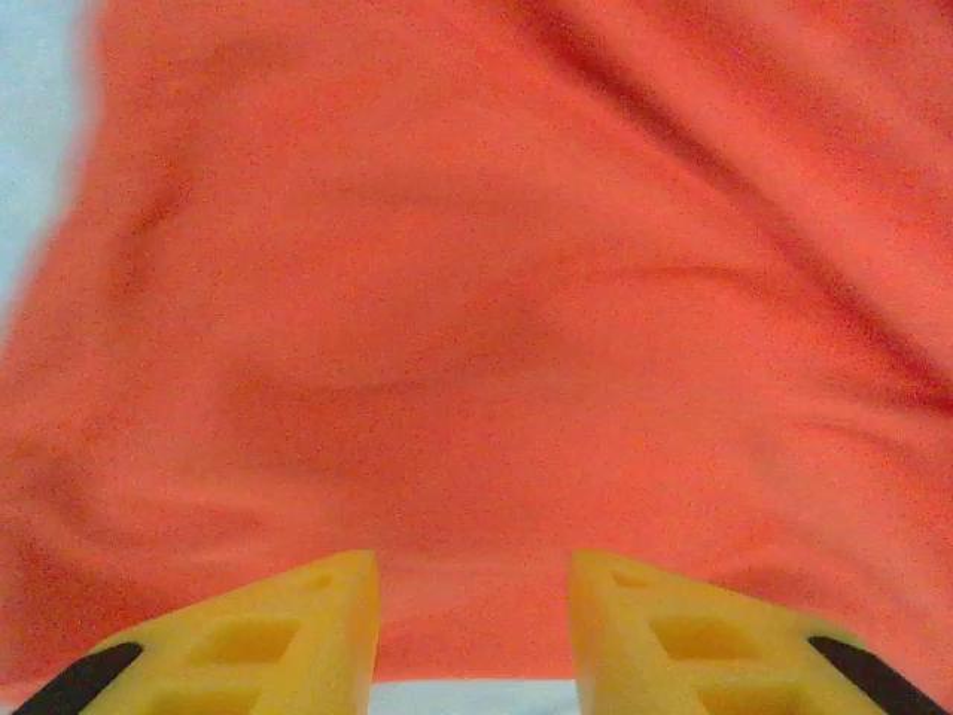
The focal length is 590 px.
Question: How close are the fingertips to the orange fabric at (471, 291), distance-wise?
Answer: The straight-line distance between the gripper tips and the orange fabric at (471, 291) is 61 millimeters.

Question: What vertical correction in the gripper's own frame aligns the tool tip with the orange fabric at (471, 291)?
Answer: The up/down move of the end effector in its own frame that lines it up with the orange fabric at (471, 291) is 30 millimeters up.

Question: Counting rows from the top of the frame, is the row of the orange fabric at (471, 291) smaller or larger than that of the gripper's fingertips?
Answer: The row number is smaller for the orange fabric at (471, 291).

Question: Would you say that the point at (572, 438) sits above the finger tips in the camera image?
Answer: Yes.

